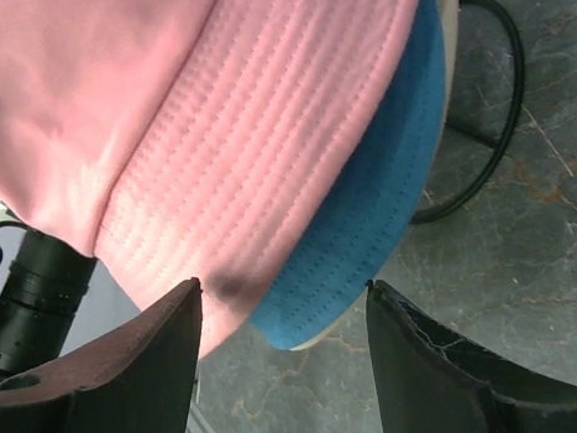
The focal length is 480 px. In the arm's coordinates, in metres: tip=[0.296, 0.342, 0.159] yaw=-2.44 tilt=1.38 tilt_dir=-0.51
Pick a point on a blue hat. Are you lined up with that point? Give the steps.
Blue hat: pixel (361, 220)
Spot straight below the gripper: (283, 296)
Error right in the picture ≈ -0.004 m
Error up in the picture ≈ 0.031 m
Picture right, in the arm's axes = (cos(yaw), sin(yaw)) = (cos(-2.44), sin(-2.44)) = (-0.764, -0.645)
Picture up, in the arm's axes = (-sin(yaw), cos(yaw)) = (0.645, -0.764)
Move = error right × picture right + error up × picture up = -0.004 × (-0.764, -0.645) + 0.031 × (0.645, -0.764) = (0.023, -0.021) m
New position = tip + move = (0.296, 0.342) + (0.023, -0.021) = (0.319, 0.321) m
Distance to move = √(0.023² + (-0.021)²) = 0.031 m
Lined up (within 0.02 m)? 0.031 ≥ 0.02, so no
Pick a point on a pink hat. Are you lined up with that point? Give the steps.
Pink hat: pixel (163, 103)
Spot straight below the gripper: (283, 296)
Error right in the picture ≈ -0.003 m
Error up in the picture ≈ 0.056 m
Picture right, in the arm's axes = (cos(yaw), sin(yaw)) = (cos(-2.44), sin(-2.44)) = (-0.764, -0.645)
Picture up, in the arm's axes = (-sin(yaw), cos(yaw)) = (0.645, -0.764)
Move = error right × picture right + error up × picture up = -0.003 × (-0.764, -0.645) + 0.056 × (0.645, -0.764) = (0.038, -0.041) m
New position = tip + move = (0.296, 0.342) + (0.038, -0.041) = (0.334, 0.301) m
Distance to move = √(0.038² + (-0.041)²) = 0.056 m
Lined up (within 0.02 m)? 0.056 ≥ 0.02, so no
